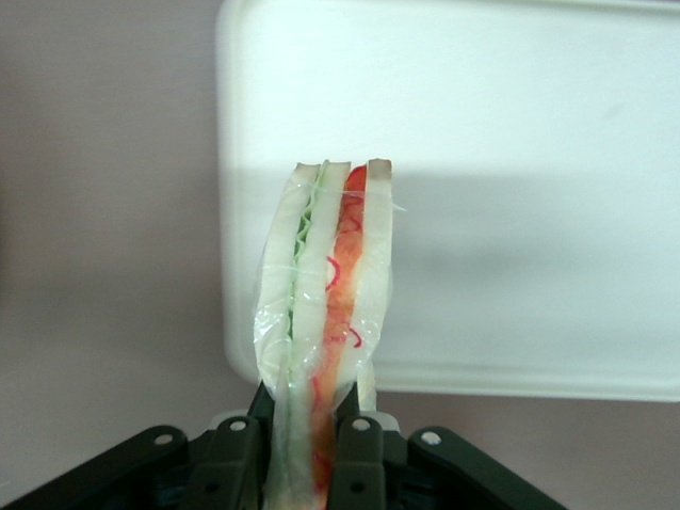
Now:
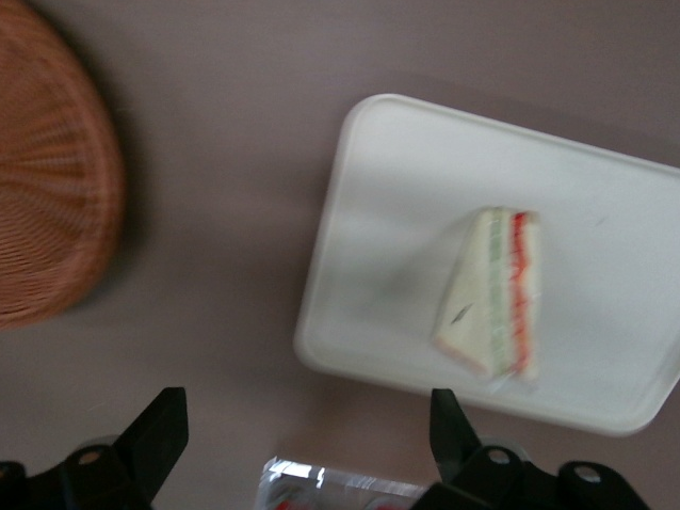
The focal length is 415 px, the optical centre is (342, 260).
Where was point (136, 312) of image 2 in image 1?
[21, 349]
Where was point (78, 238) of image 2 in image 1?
out of view
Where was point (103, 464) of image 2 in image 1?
on the gripper
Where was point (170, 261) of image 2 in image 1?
[45, 274]
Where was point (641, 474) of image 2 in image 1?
out of view
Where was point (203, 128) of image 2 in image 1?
[35, 77]
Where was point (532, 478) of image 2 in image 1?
on the gripper
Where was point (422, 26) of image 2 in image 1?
out of view
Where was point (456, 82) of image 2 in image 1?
out of view
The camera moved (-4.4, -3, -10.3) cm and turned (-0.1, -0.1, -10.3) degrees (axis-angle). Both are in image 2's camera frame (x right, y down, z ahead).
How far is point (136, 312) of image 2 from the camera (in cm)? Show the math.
Match in image 1: (21, 349)
Lens distortion: small
Corrected for the turn = (21, 349) rotated by (0.1, 0.1, 10.3) degrees = (12, 289)
Disparity in x = 12 − 136 = -124 px
Pixels from centre = 12 − 342 = -330 px
Depth = (focal length × move right − pixels from centre × move ahead) / disparity = (415 × (-4.4) − (-330) × (-10.3)) / (-124) = (-1826 − 3399) / (-124) = -5225 / (-124) = 42.1 cm
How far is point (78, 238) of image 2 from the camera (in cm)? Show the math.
Match in image 1: out of view, so can't triangulate
Depth ≈ 36.9 cm
